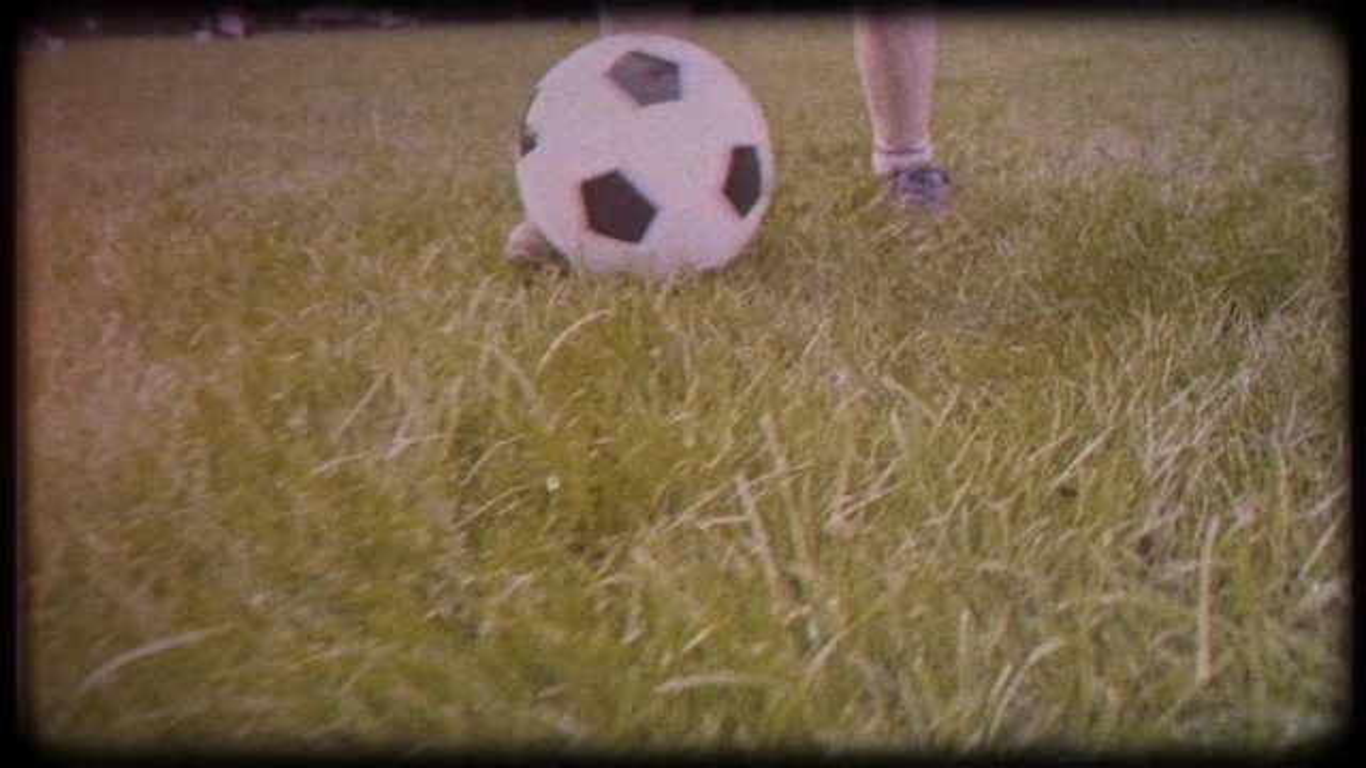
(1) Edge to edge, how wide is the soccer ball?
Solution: 0.22 metres.
